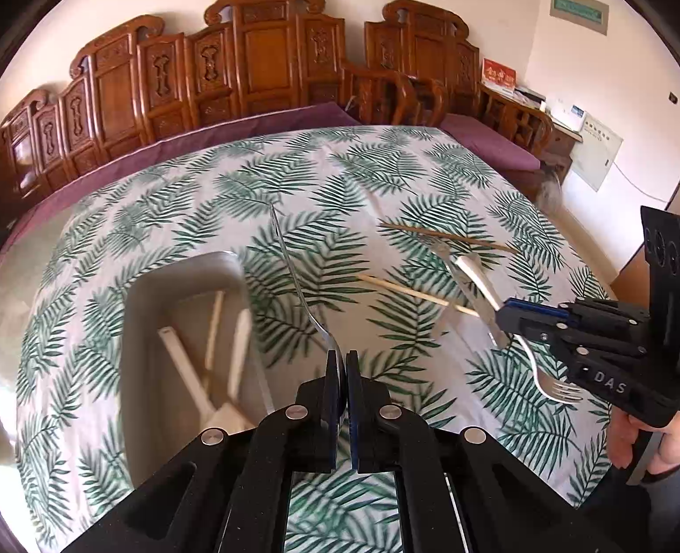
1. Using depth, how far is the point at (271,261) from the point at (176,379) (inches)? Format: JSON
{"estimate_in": 6.3}
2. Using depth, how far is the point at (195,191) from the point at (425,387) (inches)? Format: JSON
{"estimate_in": 17.2}
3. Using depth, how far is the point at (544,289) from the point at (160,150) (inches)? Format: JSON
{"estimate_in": 47.4}
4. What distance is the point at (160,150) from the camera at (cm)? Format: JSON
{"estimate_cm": 79.5}
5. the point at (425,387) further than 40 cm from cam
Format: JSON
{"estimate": false}
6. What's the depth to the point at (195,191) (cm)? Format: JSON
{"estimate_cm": 39.4}
